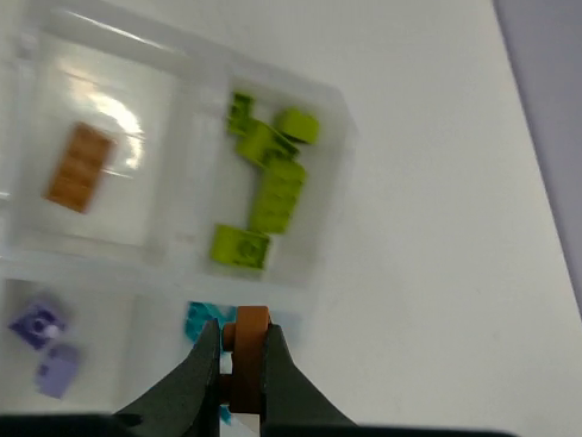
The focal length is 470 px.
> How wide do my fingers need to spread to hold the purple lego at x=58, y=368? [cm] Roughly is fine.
3 cm
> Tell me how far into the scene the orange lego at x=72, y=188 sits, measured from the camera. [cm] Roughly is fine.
36 cm
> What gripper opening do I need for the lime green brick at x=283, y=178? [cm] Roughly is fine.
3 cm
